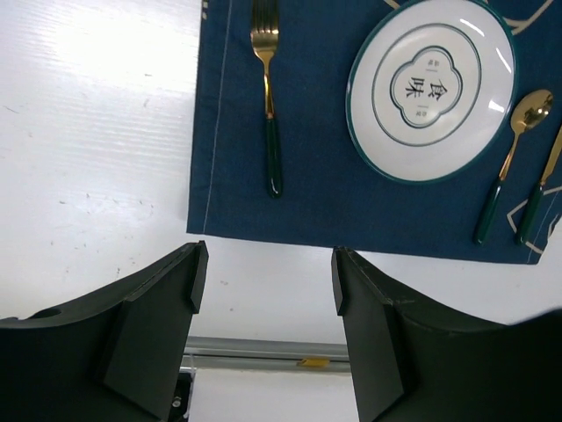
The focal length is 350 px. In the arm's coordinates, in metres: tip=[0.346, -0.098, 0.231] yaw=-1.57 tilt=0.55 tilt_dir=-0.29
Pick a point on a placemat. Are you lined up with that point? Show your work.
Placemat: at (338, 202)
Spot straight below the gripper: (240, 155)
Gap right in the picture ~ 0.107 m
Gap up in the picture ~ -0.055 m
Picture right, in the arm's axes = (cos(yaw), sin(yaw)) = (cos(-1.57), sin(-1.57)) = (0.001, -1.000)
Picture up, in the arm's axes = (-sin(yaw), cos(yaw)) = (1.000, 0.001)
Move = gap right * picture right + gap up * picture up = 0.107 * (0.001, -1.000) + (-0.055) * (1.000, 0.001) = (-0.055, -0.107) m
Target = tip + move = (0.346, -0.098) + (-0.055, -0.107) = (0.291, -0.205) m
Distance to move = sqrt((-0.055)**2 + (-0.107)**2) = 0.120 m
Lined up (within 0.02 m)? 0.120 >= 0.02, so no
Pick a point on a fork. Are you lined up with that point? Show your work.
Fork: at (264, 34)
Spot straight below the gripper: (240, 155)
Gap right in the picture ~ 0.025 m
Gap up in the picture ~ 0.110 m
Picture right, in the arm's axes = (cos(yaw), sin(yaw)) = (cos(-1.57), sin(-1.57)) = (0.001, -1.000)
Picture up, in the arm's axes = (-sin(yaw), cos(yaw)) = (1.000, 0.001)
Move = gap right * picture right + gap up * picture up = 0.025 * (0.001, -1.000) + 0.110 * (1.000, 0.001) = (0.110, -0.025) m
Target = tip + move = (0.346, -0.098) + (0.110, -0.025) = (0.456, -0.123) m
Distance to move = sqrt(0.110**2 + (-0.025)**2) = 0.113 m
Lined up (within 0.02 m)? 0.113 >= 0.02, so no
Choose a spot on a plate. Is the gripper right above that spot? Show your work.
Plate: at (432, 83)
Spot straight below the gripper: (240, 155)
Gap right in the picture ~ 0.196 m
Gap up in the picture ~ 0.070 m
Picture right, in the arm's axes = (cos(yaw), sin(yaw)) = (cos(-1.57), sin(-1.57)) = (0.001, -1.000)
Picture up, in the arm's axes = (-sin(yaw), cos(yaw)) = (1.000, 0.001)
Move = gap right * picture right + gap up * picture up = 0.196 * (0.001, -1.000) + 0.070 * (1.000, 0.001) = (0.070, -0.196) m
Target = tip + move = (0.346, -0.098) + (0.070, -0.196) = (0.416, -0.294) m
Distance to move = sqrt(0.070**2 + (-0.196)**2) = 0.208 m
Lined up (within 0.02 m)? 0.208 >= 0.02, so no
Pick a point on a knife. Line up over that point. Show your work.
Knife: at (525, 224)
Spot straight below the gripper: (240, 155)
Gap right in the picture ~ 0.357 m
Gap up in the picture ~ -0.096 m
Picture right, in the arm's axes = (cos(yaw), sin(yaw)) = (cos(-1.57), sin(-1.57)) = (0.001, -1.000)
Picture up, in the arm's axes = (-sin(yaw), cos(yaw)) = (1.000, 0.001)
Move = gap right * picture right + gap up * picture up = 0.357 * (0.001, -1.000) + (-0.096) * (1.000, 0.001) = (-0.096, -0.357) m
Target = tip + move = (0.346, -0.098) + (-0.096, -0.357) = (0.250, -0.455) m
Distance to move = sqrt((-0.096)**2 + (-0.357)**2) = 0.370 m
Already lined up (within 0.02 m)? 0.370 >= 0.02, so no
